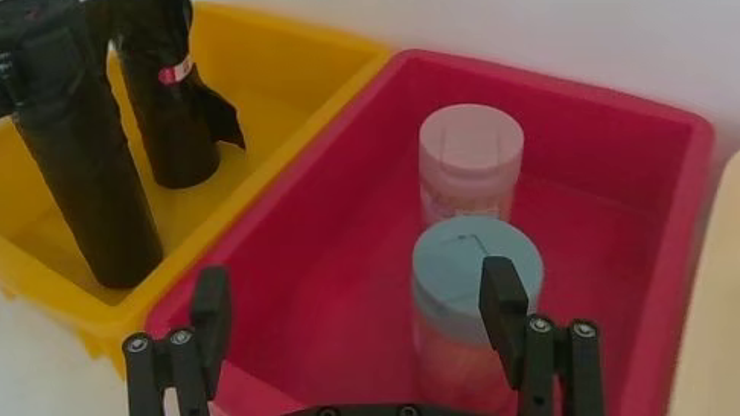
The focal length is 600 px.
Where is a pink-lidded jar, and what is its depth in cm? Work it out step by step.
Position in the image: (472, 144)
Edges: (419, 164), (519, 164)
Apparent span = 519 - 419 = 100 px
True span ~ 4.7 cm
Depth = focal length * true span / apparent span = 600 * 4.7 / 100 = 28.2 cm
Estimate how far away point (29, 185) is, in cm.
37.4
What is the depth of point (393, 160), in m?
0.390
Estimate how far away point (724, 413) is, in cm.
26.1
